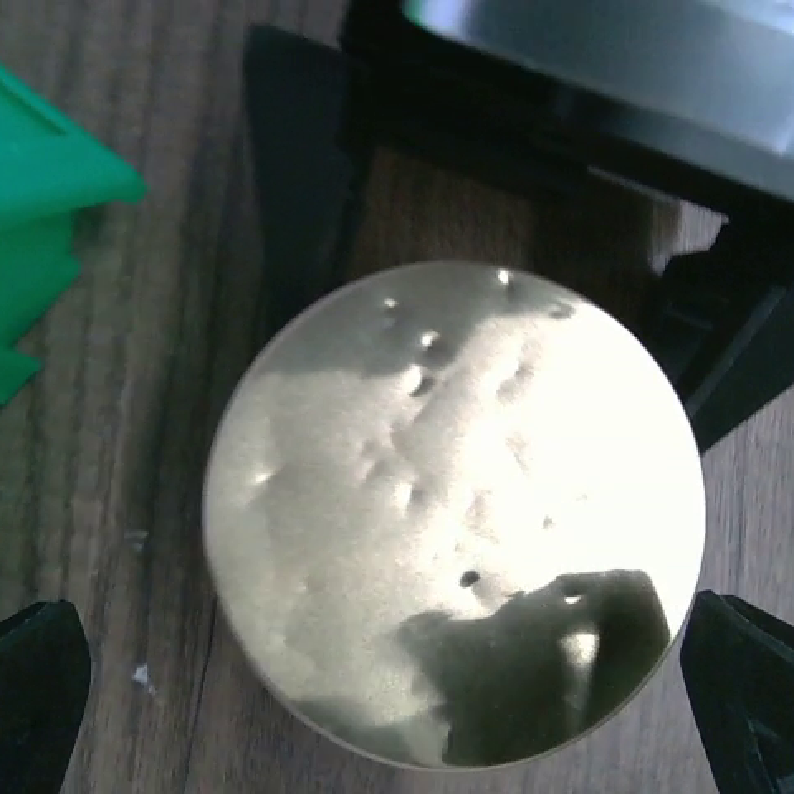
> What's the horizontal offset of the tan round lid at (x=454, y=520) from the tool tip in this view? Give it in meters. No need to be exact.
Right 0.01 meters
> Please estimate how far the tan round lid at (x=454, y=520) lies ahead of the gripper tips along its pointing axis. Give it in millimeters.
15 millimeters
